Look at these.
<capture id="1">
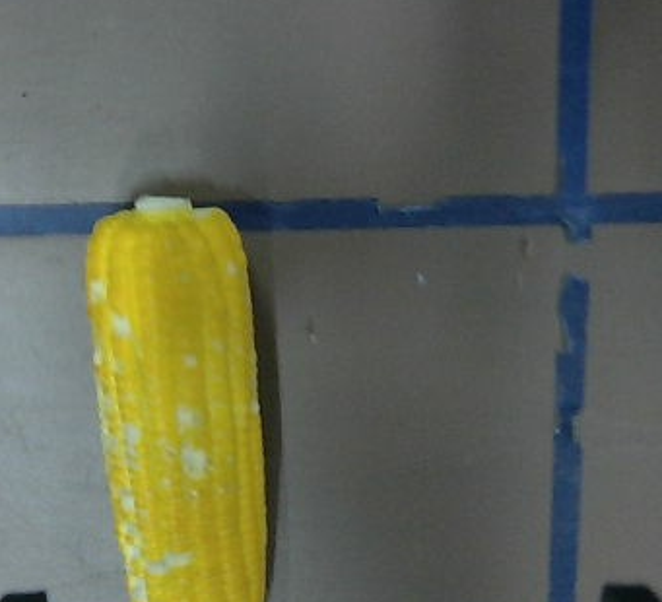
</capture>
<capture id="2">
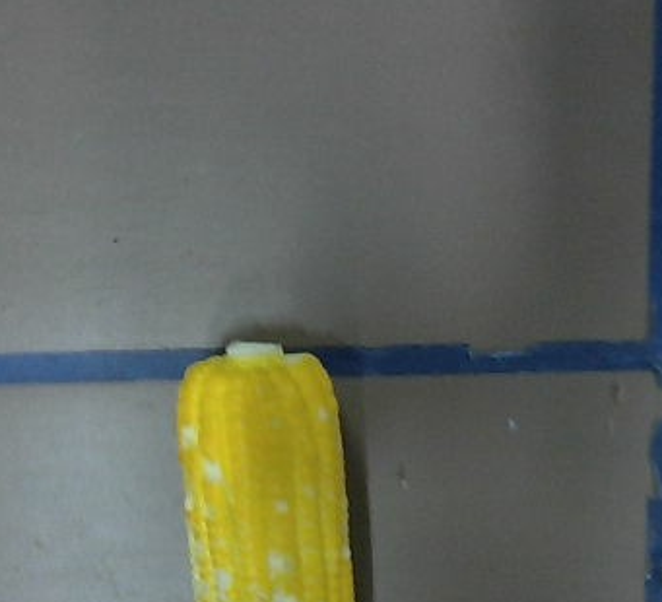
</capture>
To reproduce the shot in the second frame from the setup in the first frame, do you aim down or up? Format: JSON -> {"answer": "up"}
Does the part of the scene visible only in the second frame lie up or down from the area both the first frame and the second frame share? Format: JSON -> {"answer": "up"}
